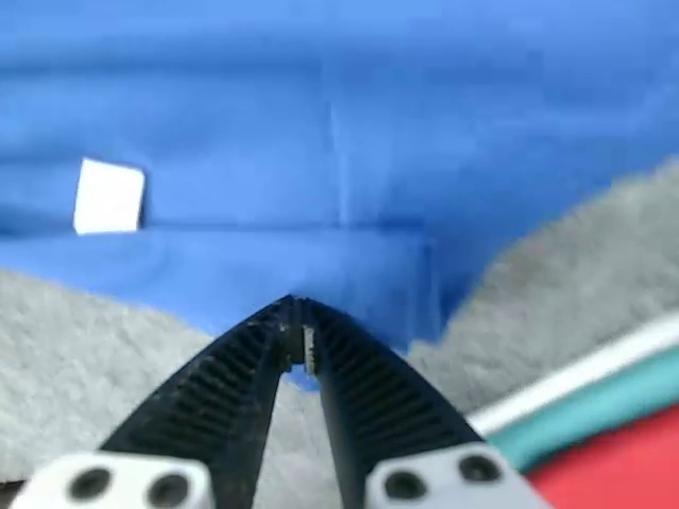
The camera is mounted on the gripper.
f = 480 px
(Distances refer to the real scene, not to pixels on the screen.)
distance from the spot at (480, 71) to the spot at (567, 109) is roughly 2.4cm
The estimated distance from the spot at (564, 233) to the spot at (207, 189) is 10.4cm.
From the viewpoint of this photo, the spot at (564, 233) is 13.8cm away.
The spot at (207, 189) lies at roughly 14.4cm from the camera.
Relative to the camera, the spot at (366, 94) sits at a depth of 12.3cm.
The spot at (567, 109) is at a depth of 11.9cm.
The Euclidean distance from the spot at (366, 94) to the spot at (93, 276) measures 10.0cm.
